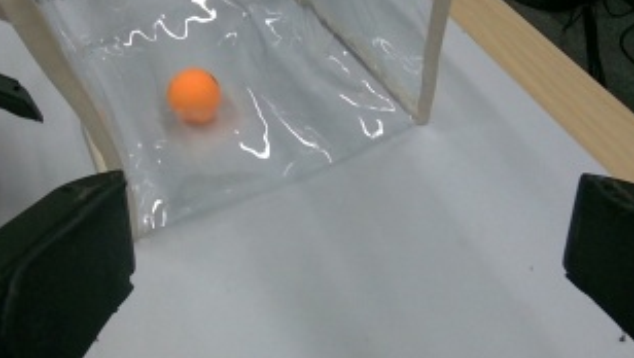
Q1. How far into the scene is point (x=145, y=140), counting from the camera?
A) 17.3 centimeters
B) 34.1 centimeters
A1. B

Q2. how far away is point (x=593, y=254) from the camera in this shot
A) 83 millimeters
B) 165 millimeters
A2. A

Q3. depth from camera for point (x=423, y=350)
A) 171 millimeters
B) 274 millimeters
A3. B

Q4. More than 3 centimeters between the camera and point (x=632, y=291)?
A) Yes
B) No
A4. A

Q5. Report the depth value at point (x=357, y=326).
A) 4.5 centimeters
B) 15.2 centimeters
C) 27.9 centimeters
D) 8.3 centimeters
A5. C

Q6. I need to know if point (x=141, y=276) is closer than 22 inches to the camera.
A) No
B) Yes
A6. B

